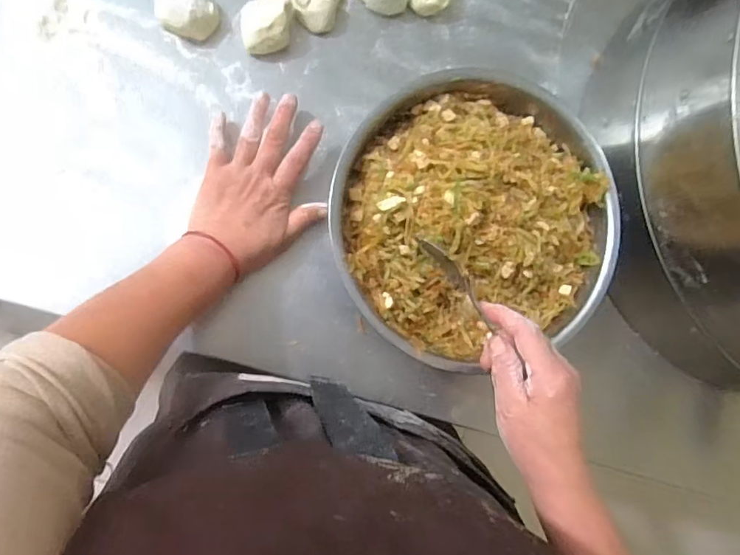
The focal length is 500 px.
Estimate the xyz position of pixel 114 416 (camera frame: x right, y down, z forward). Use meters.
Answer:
(-0.161, 0.088, 0.306)

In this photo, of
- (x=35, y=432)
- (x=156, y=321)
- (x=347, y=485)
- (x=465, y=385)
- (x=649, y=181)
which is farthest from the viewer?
(x=465, y=385)

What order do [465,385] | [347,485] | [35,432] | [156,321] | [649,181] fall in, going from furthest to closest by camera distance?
[465,385] > [649,181] > [156,321] > [35,432] > [347,485]

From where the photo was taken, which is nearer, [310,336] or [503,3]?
[310,336]

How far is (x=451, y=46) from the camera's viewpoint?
53.3 centimetres

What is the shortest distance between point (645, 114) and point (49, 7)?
53.9cm

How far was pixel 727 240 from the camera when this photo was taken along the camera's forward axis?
0.400 meters

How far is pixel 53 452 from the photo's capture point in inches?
9.77

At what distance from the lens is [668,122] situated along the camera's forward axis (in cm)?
43.1

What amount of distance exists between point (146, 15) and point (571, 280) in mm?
471

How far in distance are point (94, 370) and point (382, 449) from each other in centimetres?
17.9

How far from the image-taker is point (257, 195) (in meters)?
0.454

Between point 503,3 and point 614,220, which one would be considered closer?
point 614,220

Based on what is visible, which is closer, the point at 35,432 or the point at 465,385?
the point at 35,432

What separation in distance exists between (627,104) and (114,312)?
47.4 centimetres

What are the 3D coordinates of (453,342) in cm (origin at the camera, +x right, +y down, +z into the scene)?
(7.8, 6.3, 47.6)

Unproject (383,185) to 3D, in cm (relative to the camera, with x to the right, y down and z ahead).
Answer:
(1.0, -7.7, 43.2)

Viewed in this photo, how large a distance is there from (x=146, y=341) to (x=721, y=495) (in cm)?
125.5

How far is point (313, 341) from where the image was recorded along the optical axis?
48.6 cm

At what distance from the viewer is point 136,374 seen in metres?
0.337

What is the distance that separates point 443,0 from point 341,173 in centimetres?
22.8

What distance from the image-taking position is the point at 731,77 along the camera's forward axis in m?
0.379

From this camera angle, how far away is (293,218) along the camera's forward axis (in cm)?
46.7
